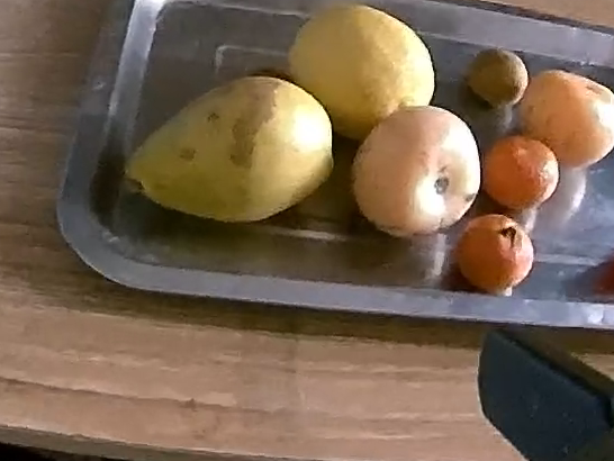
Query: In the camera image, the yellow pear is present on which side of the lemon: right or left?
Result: Left.
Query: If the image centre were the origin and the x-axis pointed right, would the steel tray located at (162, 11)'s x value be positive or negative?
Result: Negative.
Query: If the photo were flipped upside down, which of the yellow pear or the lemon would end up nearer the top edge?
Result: The yellow pear.
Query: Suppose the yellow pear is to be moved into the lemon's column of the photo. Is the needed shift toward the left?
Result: No.
